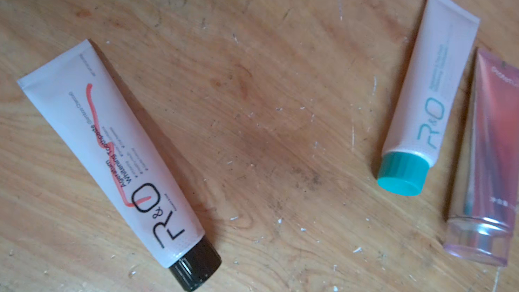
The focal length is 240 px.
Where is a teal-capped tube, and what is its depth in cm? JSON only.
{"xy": [424, 94], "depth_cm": 16.9}
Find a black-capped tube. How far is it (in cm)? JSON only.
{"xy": [122, 156], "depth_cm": 13.7}
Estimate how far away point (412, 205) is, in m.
0.19
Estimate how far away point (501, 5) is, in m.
0.21
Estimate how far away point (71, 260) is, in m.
0.15
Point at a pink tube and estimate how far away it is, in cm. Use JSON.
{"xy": [489, 156], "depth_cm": 18.0}
